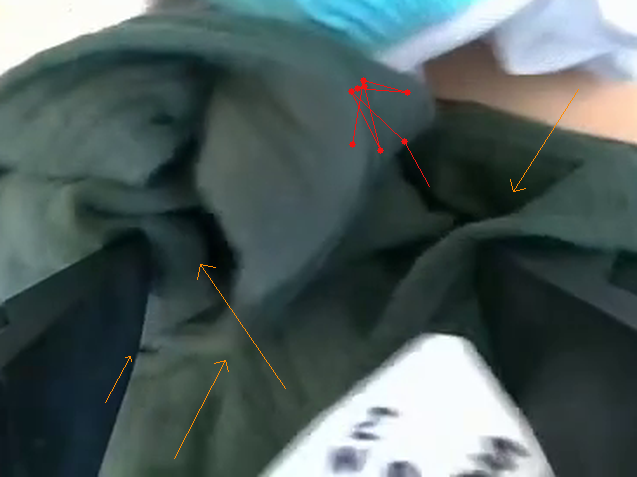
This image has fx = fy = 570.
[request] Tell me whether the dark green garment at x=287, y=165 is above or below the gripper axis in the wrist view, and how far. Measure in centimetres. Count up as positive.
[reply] 2.0
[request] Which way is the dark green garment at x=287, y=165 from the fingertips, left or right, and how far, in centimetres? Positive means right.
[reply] -0.7
